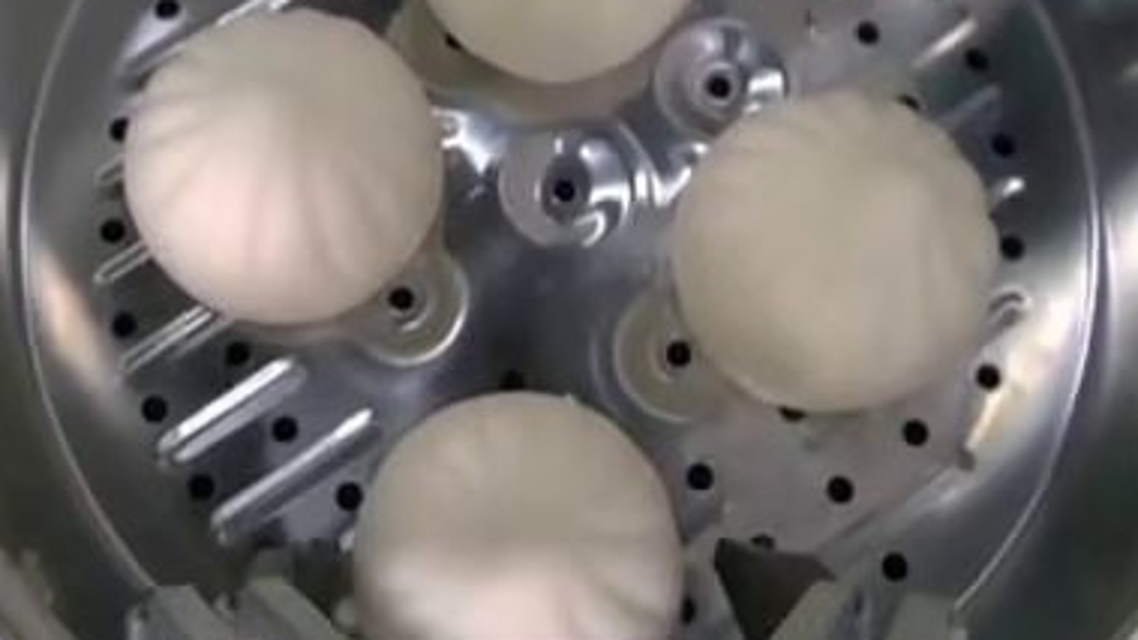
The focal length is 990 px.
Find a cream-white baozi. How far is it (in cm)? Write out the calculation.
Position in the image: (830, 253)
Opposite edges: (671, 252), (995, 252)
Apparent size = 995 − 671 = 324 px
Physical size ≈ 7.2 cm
Distance from the camera = focal length × physical size ÷ apparent size = 990 × 7.2 ÷ 324 = 22.0 cm
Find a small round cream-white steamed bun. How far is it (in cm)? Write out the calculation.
Position in the image: (283, 136)
Opposite edges: (124, 168), (442, 168)
Apparent size = 442 − 124 = 318 px
Physical size ≈ 7.3 cm
Distance from the camera = focal length × physical size ÷ apparent size = 990 × 7.3 ÷ 318 = 22.7 cm
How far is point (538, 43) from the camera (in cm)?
24.7
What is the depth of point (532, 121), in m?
0.264
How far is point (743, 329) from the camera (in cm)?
22.9
